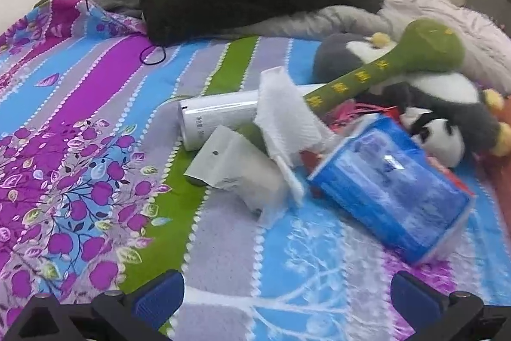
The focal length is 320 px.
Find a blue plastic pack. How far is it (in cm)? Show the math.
Location: (388, 190)
Endpoints: (366, 230), (426, 155)
Span in the image = √((426 - 366)² + (230 - 155)²) = 96 px
Actual span ≈ 9.4 cm
Depth = focal length · actual span / span in the image = 320 · 9.4 / 96 = 31.3 cm
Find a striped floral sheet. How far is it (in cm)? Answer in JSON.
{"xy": [53, 169], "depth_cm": 28.0}
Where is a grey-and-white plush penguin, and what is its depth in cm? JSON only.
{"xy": [444, 100], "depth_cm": 38.5}
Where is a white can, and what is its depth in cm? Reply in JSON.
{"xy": [217, 118], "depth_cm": 33.0}
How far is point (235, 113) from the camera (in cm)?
33.8
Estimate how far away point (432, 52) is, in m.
0.386
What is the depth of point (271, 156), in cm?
30.3
